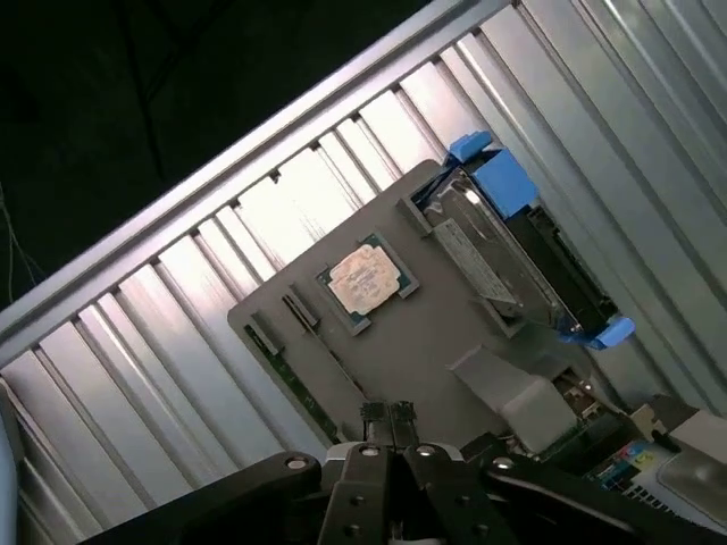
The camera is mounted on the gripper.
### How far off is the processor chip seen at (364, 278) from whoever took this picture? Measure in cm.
33.7 centimetres

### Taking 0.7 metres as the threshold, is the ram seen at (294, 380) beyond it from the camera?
no

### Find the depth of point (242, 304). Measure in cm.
35.2 centimetres

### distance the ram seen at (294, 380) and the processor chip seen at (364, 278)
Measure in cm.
9.4 centimetres

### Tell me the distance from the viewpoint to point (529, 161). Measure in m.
0.358 metres

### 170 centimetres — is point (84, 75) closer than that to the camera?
yes

